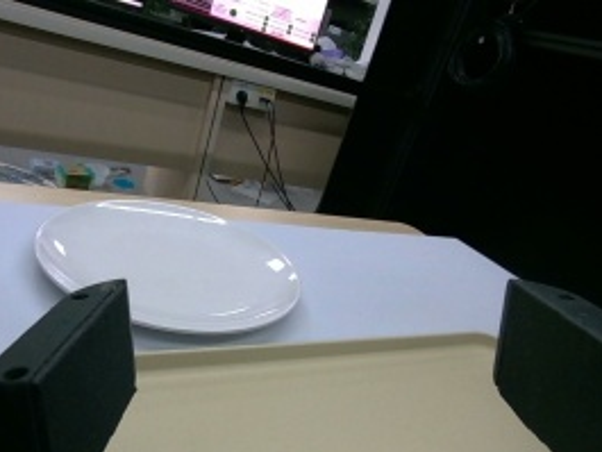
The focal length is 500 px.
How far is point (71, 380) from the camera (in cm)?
6.8
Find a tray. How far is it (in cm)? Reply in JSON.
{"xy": [341, 434], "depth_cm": 29.1}
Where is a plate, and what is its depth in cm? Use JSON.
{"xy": [171, 266], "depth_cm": 40.2}
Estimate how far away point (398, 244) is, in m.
0.65
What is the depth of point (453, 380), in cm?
38.6
